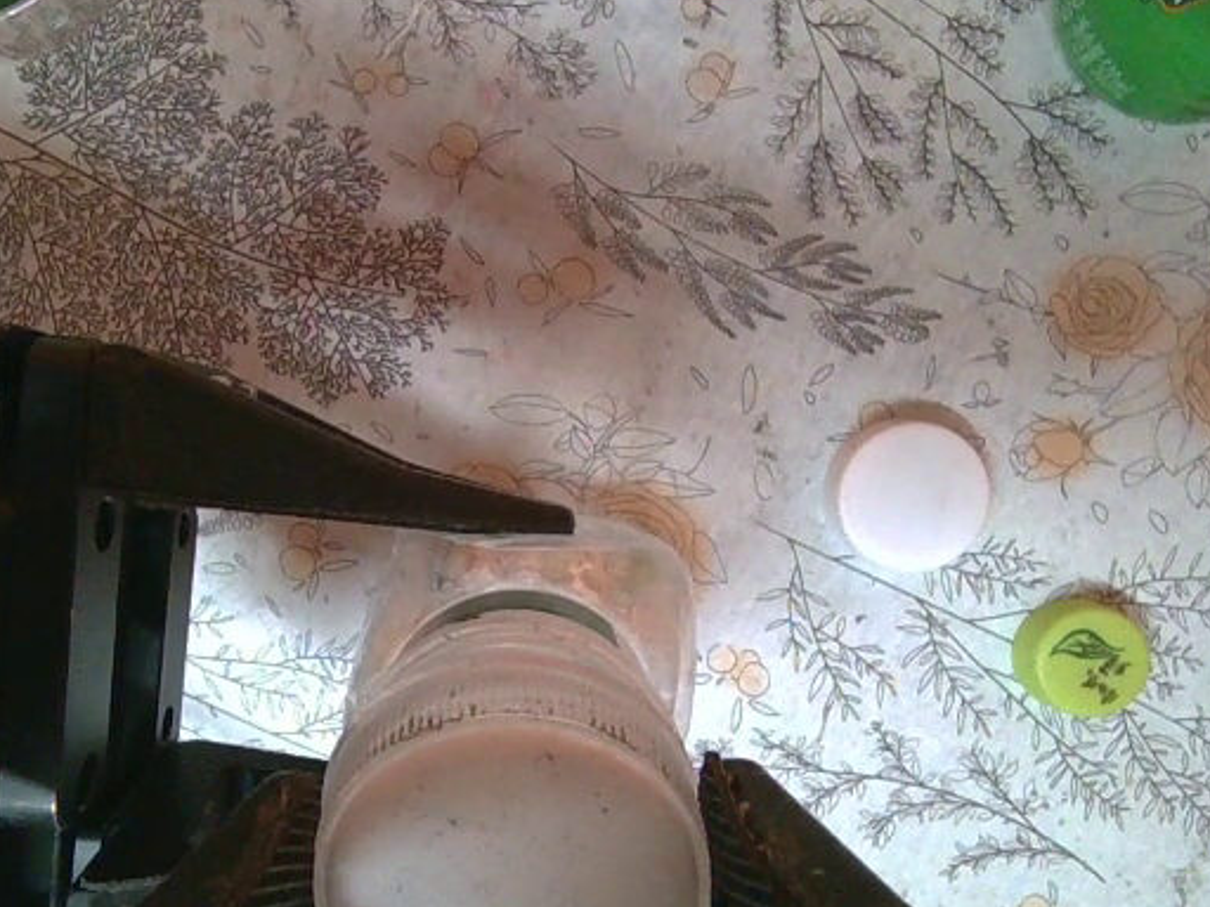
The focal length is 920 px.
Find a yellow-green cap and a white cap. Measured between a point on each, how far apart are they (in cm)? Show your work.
Yellow-green cap: at (1081, 655), depth ≈ 23.5 cm
White cap: at (509, 858), depth ≈ 8.5 cm
Gap across the image ≈ 15.1 cm
Depth gap = 23.5 − 8.5 = 15.0 cm
Total distance = √(gap across the image² + depth gap²) = √(15.1² + 15.0²) = 21.3 cm
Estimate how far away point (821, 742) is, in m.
0.252
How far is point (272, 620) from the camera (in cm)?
25.7
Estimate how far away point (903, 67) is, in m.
0.238
